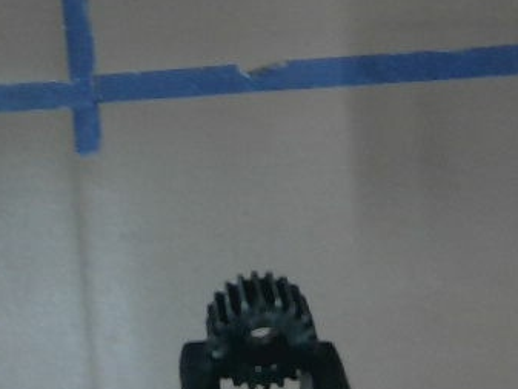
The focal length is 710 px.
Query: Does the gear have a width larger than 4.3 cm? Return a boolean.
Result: False
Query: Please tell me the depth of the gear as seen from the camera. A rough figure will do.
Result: Close to 15 cm.
